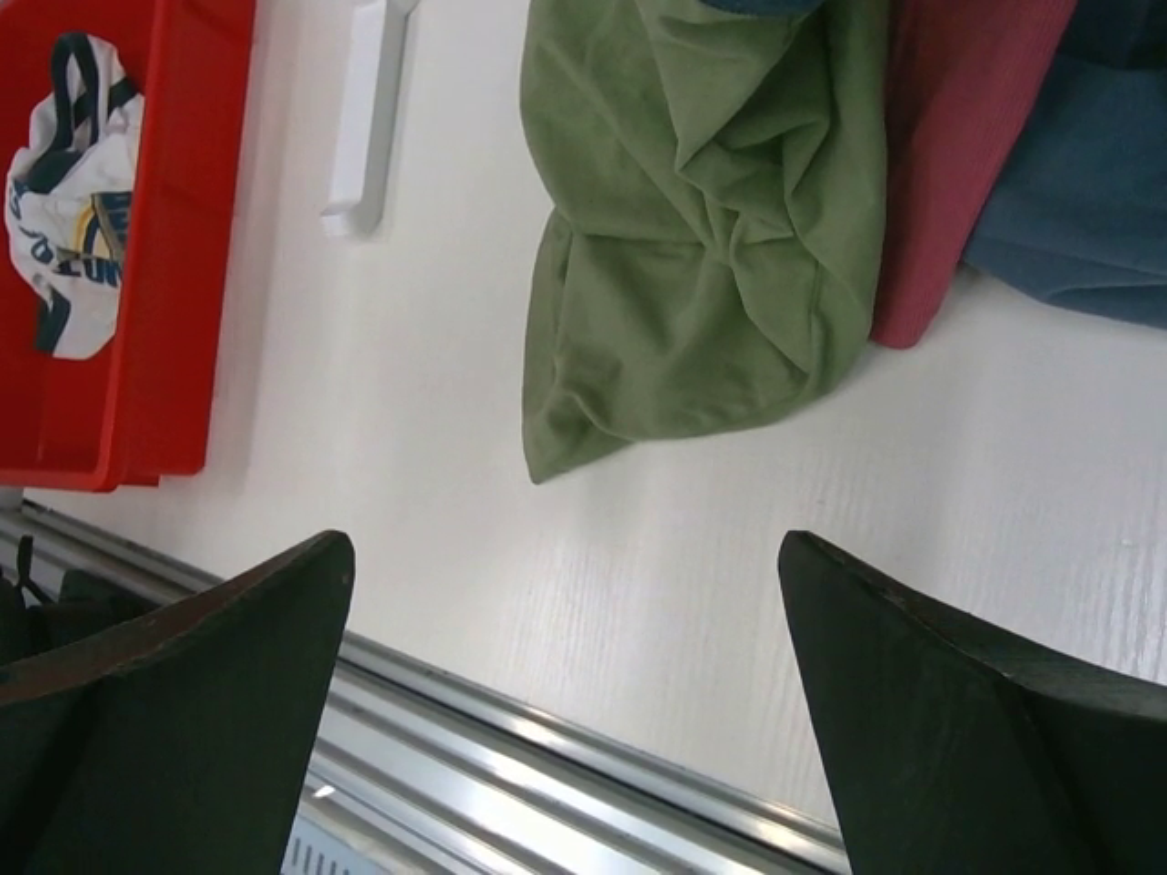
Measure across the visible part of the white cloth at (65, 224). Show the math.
True size ≈ 27.5 cm
Opposite edges: (50, 350), (88, 37)
Apparent size = sqrt((88 - 50)^2 + (350 - 37)^2) = 315 px
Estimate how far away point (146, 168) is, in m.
0.481
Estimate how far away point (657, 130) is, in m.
0.310
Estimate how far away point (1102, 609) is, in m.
0.255
